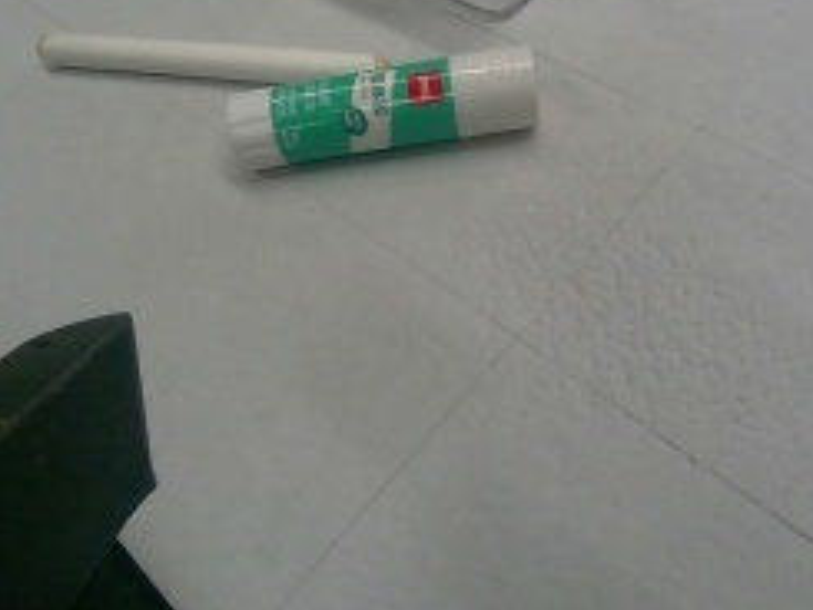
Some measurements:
**Which way should the white stick at (184,58) slide to reach the farther side edge of the photo, right or left?**
Right

**If a sheet were pulled sideways across the picture so it covered the glue stick at (456,97) before the white stick at (184,58), which side would it come from, left or right?**
Right

